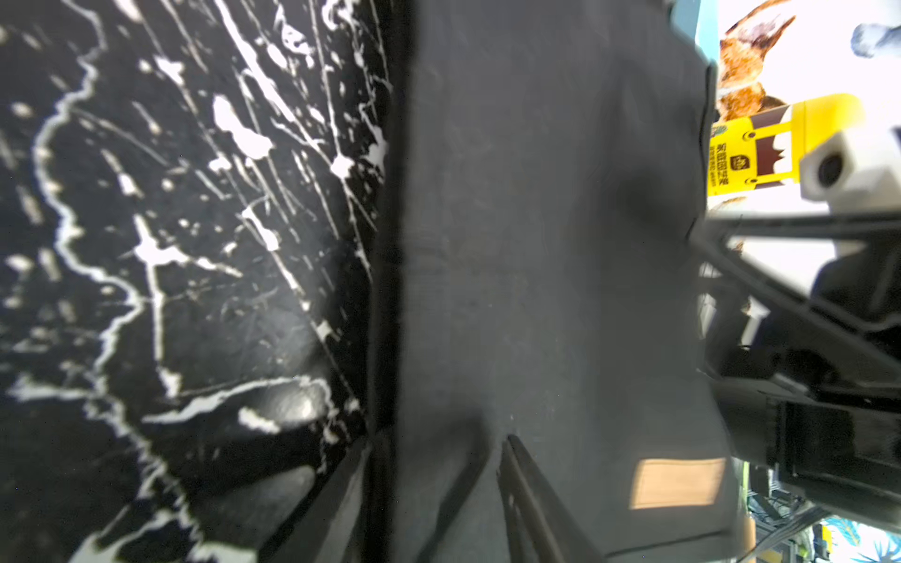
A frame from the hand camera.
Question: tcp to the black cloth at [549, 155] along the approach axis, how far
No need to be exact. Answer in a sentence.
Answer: Only counting the approach direction, the black cloth at [549, 155] is forward of the fingertip plane by 70 mm.

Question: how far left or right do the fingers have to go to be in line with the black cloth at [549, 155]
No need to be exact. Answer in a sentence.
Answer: Seen from the wrist camera, the black cloth at [549, 155] is offset from the fingertips by 43 mm right.

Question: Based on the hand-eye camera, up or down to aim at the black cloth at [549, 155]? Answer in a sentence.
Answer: To point right at the black cloth at [549, 155], the image-frame shift for the gripper is up.

